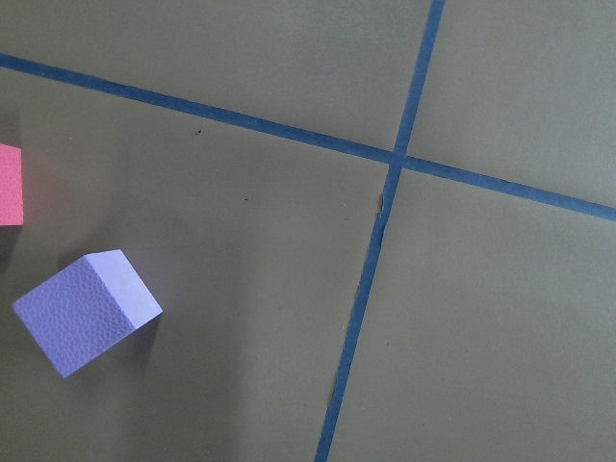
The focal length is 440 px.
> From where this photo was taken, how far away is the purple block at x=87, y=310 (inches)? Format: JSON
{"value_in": 11.3}
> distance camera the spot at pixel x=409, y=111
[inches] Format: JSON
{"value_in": 13.9}
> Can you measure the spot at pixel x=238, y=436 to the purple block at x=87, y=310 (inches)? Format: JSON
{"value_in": 6.3}
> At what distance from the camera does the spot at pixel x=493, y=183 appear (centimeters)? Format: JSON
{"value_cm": 35.5}
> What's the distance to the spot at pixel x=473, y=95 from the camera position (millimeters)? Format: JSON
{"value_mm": 353}
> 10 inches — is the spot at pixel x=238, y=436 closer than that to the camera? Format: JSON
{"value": false}
